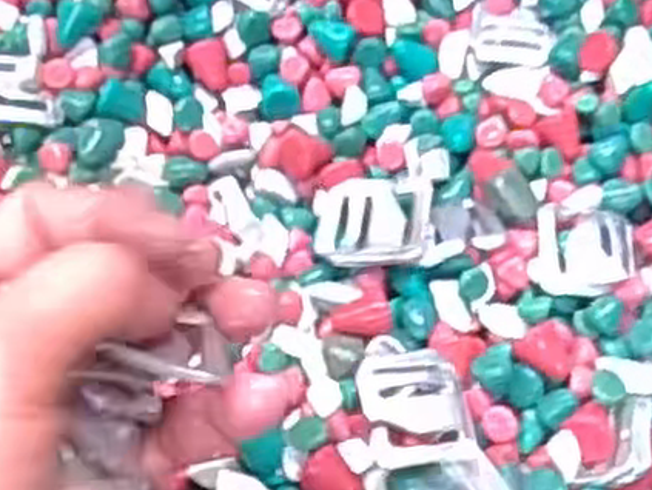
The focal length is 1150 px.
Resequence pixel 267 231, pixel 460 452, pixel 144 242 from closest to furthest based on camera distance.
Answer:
pixel 144 242
pixel 460 452
pixel 267 231

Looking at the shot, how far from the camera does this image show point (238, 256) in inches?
14.37

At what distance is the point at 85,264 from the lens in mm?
222

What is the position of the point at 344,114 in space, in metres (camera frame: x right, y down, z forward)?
(0.006, -0.044, 0.384)

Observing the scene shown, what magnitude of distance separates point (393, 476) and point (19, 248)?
0.431 feet

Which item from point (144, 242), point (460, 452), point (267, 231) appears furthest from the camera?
point (267, 231)

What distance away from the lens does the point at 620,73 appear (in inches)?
14.60

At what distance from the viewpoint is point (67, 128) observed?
14.84 inches

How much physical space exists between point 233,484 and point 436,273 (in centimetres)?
8.6

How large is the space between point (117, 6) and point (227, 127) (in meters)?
0.056

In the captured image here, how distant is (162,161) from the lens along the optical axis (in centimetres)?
38.5

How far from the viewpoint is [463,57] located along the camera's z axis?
39.3 cm

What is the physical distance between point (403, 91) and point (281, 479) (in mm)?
139

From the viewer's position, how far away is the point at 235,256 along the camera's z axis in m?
0.365

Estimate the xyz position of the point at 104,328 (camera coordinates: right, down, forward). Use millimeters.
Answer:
(-42, 16, 222)

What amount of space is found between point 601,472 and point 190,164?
164 millimetres

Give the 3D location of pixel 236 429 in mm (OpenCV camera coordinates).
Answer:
(-19, 39, 245)

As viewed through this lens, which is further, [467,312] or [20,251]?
[467,312]

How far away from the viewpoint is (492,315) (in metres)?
0.345

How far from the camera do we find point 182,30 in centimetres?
39.2

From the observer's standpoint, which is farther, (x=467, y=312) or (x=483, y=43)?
(x=483, y=43)

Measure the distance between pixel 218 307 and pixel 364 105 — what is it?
0.147 meters

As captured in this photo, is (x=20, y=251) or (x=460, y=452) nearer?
(x=20, y=251)
